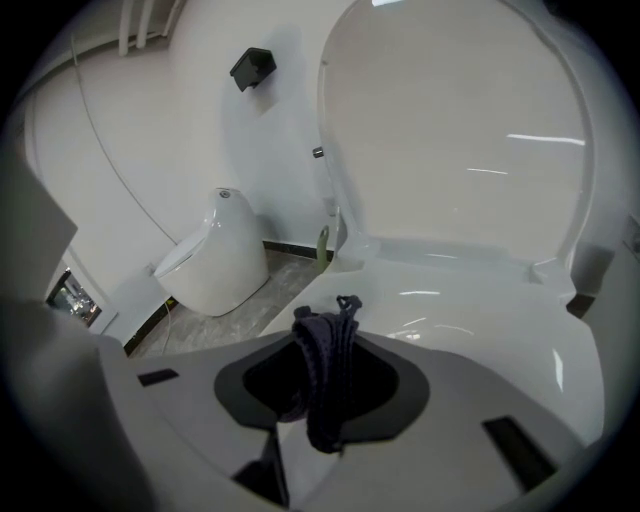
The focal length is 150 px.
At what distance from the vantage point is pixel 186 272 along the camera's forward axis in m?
0.554

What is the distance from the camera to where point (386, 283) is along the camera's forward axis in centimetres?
14.9

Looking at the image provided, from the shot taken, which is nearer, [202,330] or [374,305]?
[374,305]

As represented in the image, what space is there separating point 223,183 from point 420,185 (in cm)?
142.9

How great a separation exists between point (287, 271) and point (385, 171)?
2.889 ft

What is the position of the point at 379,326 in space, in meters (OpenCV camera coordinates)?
(0.054, 0.066, 0.133)

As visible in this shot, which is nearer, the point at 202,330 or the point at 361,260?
the point at 361,260

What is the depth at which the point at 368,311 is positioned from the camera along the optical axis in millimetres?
141

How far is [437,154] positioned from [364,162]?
88 millimetres

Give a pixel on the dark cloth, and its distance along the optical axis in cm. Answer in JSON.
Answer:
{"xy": [322, 372], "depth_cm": 8.3}

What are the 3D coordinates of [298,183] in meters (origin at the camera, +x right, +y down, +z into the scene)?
(-0.121, -0.355, 0.677)

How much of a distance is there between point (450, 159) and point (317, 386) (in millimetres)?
245

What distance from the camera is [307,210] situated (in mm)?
756

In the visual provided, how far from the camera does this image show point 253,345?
0.073m

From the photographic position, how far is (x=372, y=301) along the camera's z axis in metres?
0.145

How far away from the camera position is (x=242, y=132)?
0.639 meters

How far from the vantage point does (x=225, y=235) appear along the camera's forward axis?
2.120ft

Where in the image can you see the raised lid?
(460, 131)

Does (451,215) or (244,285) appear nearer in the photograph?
(451,215)
